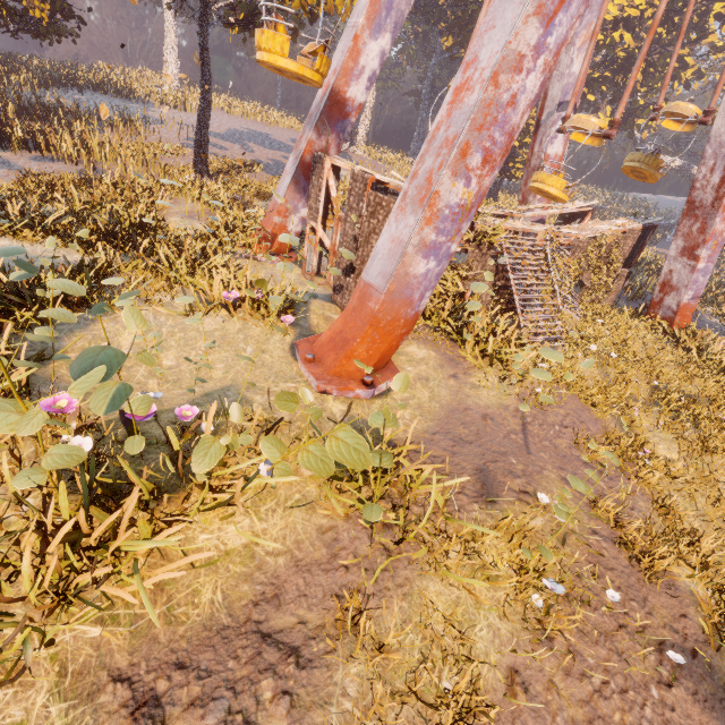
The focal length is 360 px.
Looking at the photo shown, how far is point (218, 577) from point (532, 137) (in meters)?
21.3

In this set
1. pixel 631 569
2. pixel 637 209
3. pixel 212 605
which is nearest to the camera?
pixel 212 605

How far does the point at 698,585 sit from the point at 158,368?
9.88 metres

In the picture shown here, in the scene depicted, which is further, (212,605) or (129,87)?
(129,87)

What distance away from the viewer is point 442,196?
23.5ft

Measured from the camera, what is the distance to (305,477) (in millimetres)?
5723

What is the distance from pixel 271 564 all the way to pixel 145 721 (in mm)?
1863

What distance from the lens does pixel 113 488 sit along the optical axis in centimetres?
454

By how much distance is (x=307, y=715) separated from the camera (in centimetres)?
344

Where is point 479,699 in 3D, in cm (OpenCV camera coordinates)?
(114, 329, 354)

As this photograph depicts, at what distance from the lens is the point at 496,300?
1349 centimetres

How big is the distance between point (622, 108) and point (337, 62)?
9.69 m

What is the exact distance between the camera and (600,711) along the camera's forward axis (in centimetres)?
396

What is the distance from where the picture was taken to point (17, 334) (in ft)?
24.2

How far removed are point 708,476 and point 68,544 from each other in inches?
467

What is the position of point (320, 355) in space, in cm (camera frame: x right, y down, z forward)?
(-101, -18, 866)

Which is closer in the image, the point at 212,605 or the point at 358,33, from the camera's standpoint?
the point at 212,605

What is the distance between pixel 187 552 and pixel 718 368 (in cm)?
1678

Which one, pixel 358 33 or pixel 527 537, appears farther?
pixel 358 33

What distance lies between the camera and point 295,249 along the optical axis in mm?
15125

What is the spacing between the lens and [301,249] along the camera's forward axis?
1560 centimetres

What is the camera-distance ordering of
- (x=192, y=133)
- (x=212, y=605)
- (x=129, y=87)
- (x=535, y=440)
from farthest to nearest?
1. (x=129, y=87)
2. (x=192, y=133)
3. (x=535, y=440)
4. (x=212, y=605)

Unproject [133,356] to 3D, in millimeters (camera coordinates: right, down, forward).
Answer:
(-5013, -136, 7922)
